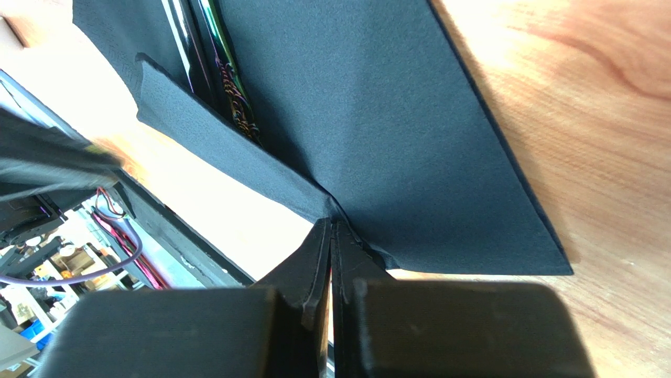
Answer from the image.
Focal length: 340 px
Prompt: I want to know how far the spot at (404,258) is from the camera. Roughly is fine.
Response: I'd say 14 cm.

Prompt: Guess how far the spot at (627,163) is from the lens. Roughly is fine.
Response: It's about 7 cm away.

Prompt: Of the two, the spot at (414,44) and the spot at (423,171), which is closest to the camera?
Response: I'd say the spot at (414,44).

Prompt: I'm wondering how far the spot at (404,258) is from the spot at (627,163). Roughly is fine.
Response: 8 cm

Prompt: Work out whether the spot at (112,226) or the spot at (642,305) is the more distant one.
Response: Looks like the spot at (112,226).

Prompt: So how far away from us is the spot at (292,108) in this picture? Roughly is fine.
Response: Around 12 cm.

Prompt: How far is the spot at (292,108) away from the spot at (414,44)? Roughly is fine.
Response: 5 cm

